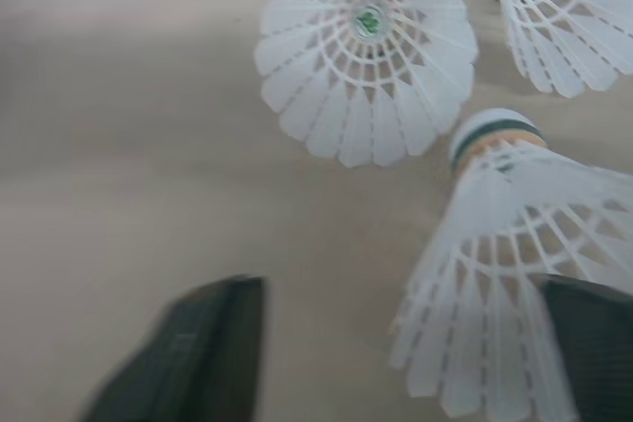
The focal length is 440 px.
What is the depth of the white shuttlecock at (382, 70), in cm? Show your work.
Physical span ≈ 7.3 cm
Opposite edges: (259, 70), (473, 70)
Apparent span = 473 − 259 = 214 px
Depth = focal length × physical span ÷ apparent span = 440 × 7.3 ÷ 214 = 15.0 cm
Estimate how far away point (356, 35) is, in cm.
15.5
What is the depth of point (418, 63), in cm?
14.6
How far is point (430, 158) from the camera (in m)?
0.128
